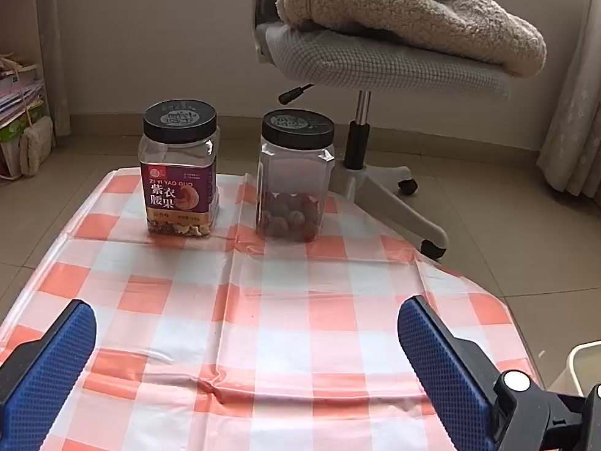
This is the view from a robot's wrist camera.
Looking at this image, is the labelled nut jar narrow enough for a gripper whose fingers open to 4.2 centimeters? No.
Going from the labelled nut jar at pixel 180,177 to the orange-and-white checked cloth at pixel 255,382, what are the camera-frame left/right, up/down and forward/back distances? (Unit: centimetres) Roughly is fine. Right: 9 centimeters, then down: 21 centimeters, then back: 13 centimeters.
